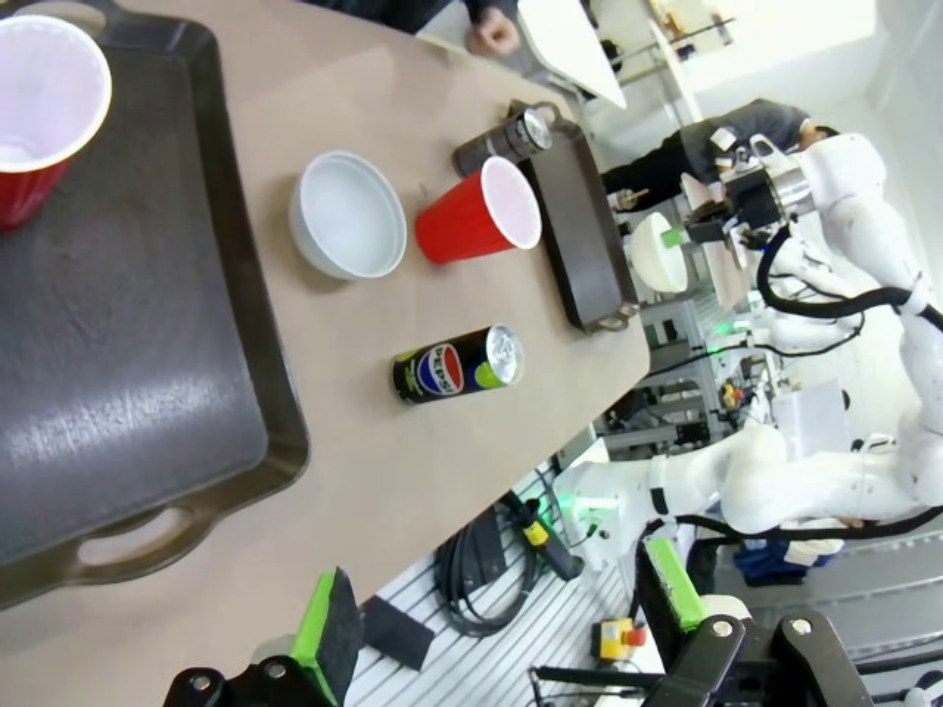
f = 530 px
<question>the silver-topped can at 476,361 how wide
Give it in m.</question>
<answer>0.048 meters</answer>
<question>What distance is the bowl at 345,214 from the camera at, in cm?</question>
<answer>47.6 centimeters</answer>
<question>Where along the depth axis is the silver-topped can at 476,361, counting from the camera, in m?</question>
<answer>0.431 meters</answer>
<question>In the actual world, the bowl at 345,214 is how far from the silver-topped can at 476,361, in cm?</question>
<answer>18.8 centimeters</answer>
